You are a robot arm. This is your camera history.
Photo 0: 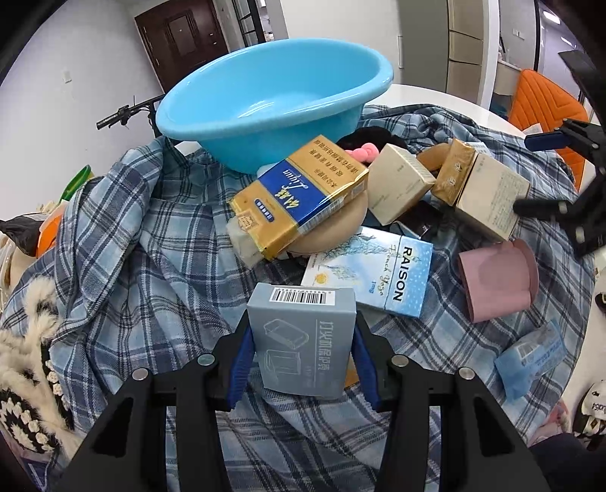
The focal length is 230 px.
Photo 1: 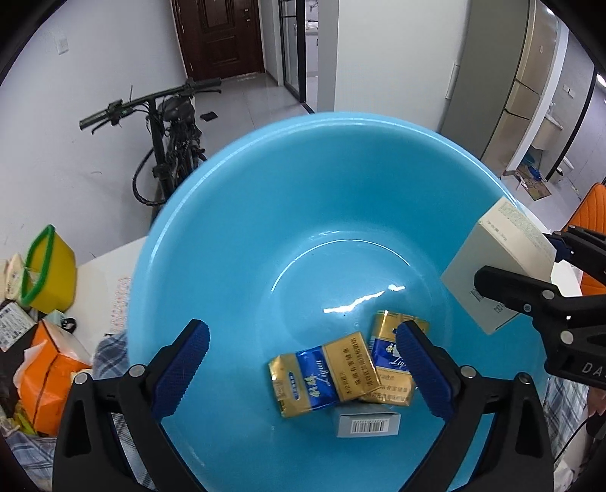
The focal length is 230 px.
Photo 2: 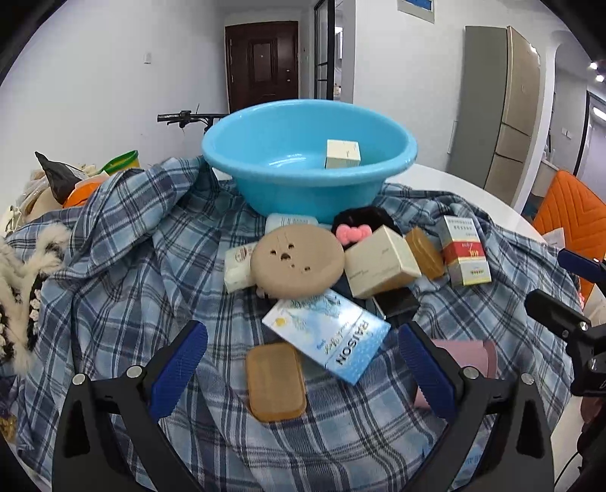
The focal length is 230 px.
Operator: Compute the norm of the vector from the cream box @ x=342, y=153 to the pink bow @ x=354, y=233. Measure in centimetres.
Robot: About 20.2 cm
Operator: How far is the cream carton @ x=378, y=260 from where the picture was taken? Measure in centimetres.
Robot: About 18.1 cm
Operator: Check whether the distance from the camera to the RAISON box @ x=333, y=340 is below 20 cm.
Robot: Yes
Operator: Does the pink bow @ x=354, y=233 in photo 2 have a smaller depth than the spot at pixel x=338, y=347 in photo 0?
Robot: No
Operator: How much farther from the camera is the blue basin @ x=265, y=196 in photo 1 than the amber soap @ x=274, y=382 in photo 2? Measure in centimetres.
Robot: 2.3 cm
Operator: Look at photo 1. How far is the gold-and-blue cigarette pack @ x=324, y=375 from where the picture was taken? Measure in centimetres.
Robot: About 16.9 cm
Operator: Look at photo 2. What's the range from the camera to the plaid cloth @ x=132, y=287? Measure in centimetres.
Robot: About 20.1 cm
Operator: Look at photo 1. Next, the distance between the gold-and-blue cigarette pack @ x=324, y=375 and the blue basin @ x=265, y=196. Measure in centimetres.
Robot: About 14.8 cm
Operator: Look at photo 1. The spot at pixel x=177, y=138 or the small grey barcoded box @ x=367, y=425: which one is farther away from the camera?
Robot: The spot at pixel x=177, y=138
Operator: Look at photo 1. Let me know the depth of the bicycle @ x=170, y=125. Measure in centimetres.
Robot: About 91.4 cm
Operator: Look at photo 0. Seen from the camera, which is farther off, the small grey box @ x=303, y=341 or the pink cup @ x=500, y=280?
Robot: The pink cup
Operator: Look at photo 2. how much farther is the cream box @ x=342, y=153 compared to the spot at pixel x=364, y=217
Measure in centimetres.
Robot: About 12.5 cm
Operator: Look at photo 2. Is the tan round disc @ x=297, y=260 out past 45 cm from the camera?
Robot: No
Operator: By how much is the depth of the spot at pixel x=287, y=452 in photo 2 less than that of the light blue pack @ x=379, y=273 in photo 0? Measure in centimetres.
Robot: 4.8 cm
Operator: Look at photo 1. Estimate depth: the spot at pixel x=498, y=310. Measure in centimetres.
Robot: About 10.0 cm
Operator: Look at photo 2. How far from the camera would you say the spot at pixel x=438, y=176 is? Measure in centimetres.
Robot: About 52.2 cm
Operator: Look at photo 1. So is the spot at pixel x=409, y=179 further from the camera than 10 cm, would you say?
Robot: Yes
